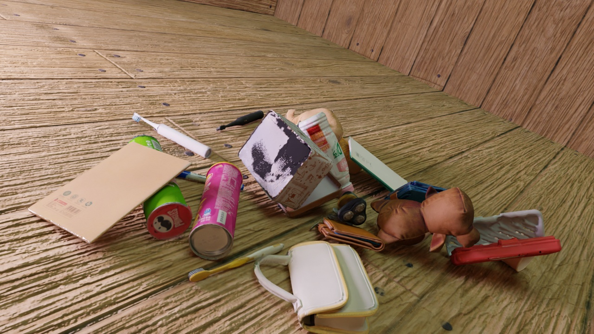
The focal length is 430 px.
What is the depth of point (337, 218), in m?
0.886
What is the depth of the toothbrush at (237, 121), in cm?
118.9
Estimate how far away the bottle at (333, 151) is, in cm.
97.8
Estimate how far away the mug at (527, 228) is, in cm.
96.5
